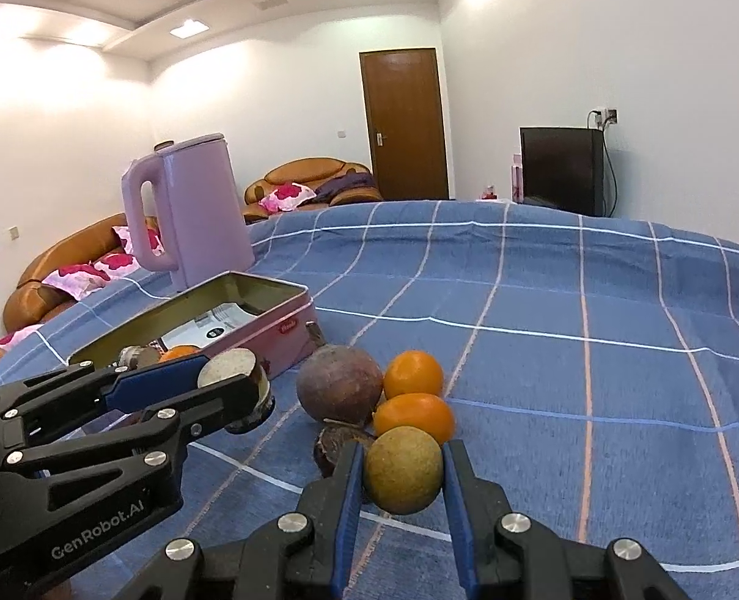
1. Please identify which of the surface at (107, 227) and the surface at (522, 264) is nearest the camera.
surface at (522, 264)
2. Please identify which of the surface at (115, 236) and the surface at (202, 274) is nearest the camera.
surface at (202, 274)
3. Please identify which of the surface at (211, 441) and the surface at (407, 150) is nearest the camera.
surface at (211, 441)
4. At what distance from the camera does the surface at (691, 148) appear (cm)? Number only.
84.7
